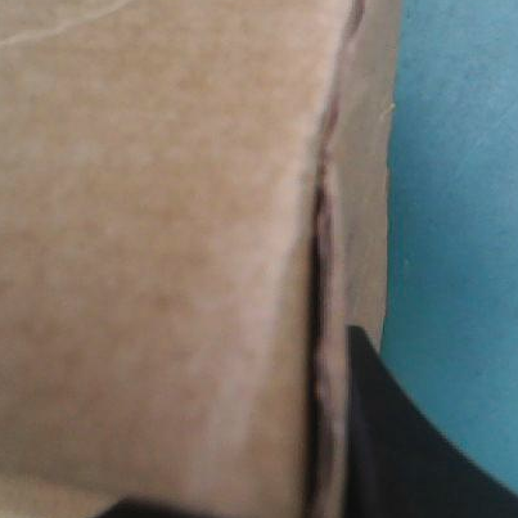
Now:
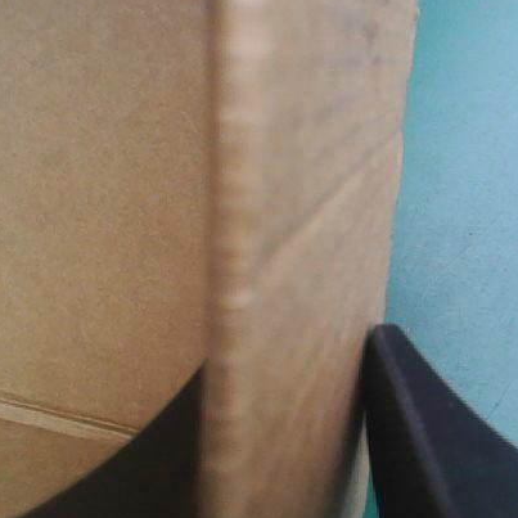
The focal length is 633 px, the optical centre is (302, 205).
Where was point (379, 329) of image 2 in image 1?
on the gripper
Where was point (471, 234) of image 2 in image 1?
out of view
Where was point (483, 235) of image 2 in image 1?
out of view
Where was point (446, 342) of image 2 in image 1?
[496, 245]
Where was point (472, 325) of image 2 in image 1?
out of view
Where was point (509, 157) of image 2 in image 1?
out of view
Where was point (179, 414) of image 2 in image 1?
on the gripper
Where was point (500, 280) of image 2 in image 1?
out of view
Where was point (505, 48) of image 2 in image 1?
out of view
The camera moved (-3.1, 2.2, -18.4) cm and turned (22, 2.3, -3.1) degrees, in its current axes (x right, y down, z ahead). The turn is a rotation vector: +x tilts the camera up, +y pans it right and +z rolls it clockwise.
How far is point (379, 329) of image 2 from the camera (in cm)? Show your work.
Same point in image 1: it moves with the camera, so can't triangulate
Depth by eye ~ 11.6 cm
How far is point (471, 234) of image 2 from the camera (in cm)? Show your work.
Same point in image 1: out of view, so can't triangulate
Depth by eye ~ 42.6 cm
